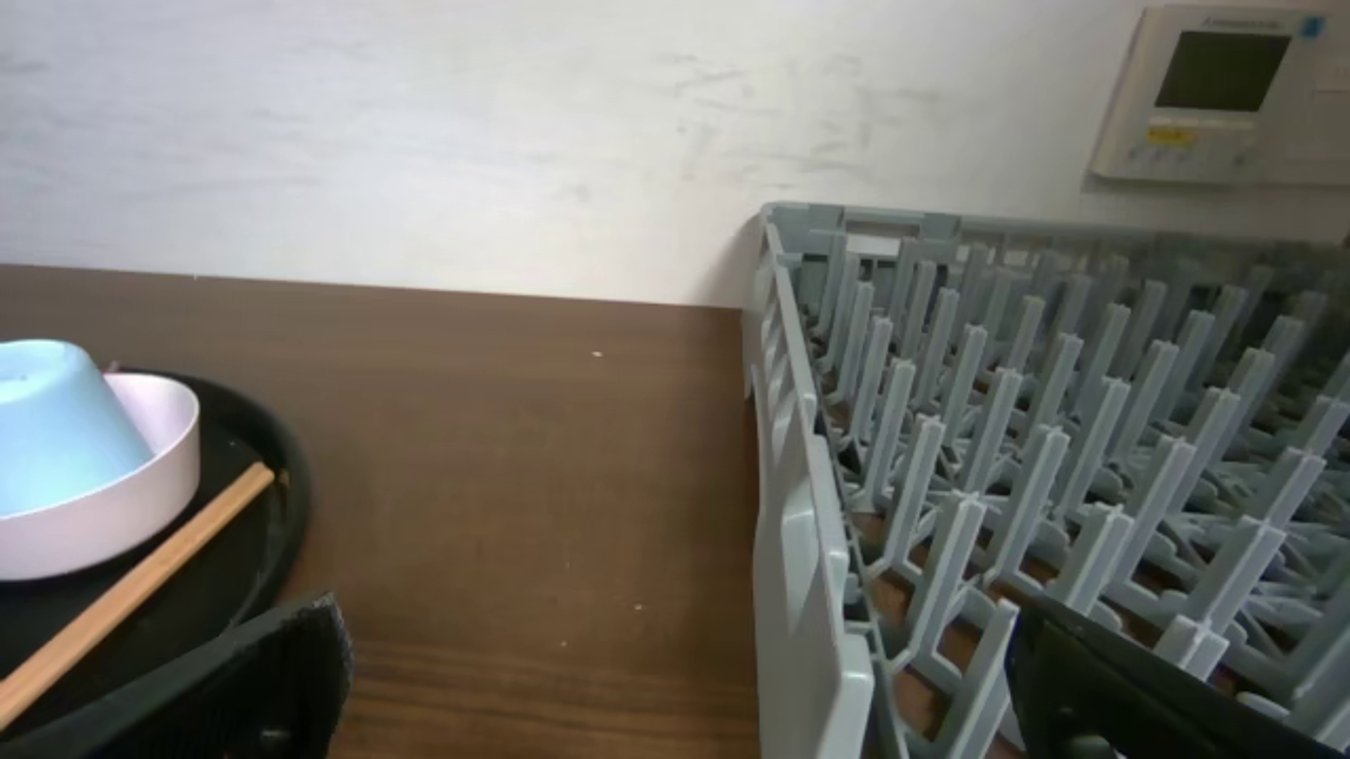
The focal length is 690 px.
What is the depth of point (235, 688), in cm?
7.2
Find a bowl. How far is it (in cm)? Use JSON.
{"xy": [68, 536], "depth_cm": 29.8}
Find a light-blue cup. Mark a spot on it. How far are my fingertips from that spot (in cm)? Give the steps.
Where the fingertips would meet: pixel (667, 628), depth ~ 9.5 cm
Light-blue cup: pixel (72, 443), depth ~ 30.2 cm
Ahead = object depth - fingertip depth = 30.2 - 9.5 = 20.7 cm
Right of the fingertips ~ -26.6 cm
Down from the fingertips ~ -0.5 cm
Total distance = sqrt(ahead**2 + right**2 + down**2) = sqrt(20.7**2 + (-26.6)**2 + (-0.5)**2) = 33.7 cm
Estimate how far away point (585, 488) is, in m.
0.392
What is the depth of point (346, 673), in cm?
9.7
